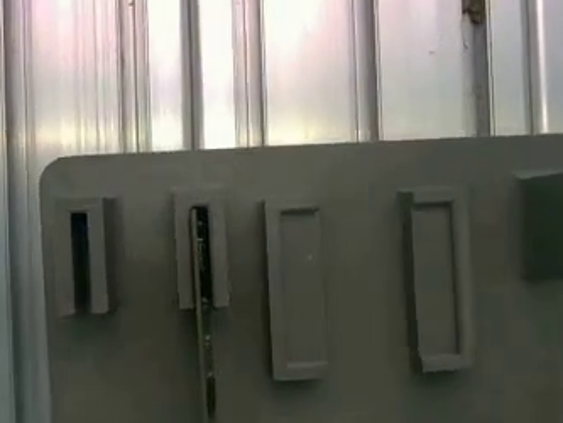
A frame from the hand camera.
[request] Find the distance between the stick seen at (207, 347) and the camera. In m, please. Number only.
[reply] 0.215
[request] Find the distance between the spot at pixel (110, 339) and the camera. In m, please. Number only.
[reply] 0.215
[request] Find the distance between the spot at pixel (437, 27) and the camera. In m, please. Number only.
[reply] 0.241
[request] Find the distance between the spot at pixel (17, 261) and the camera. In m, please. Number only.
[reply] 0.220
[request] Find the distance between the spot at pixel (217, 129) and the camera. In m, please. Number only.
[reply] 0.229
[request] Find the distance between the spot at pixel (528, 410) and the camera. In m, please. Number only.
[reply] 0.234
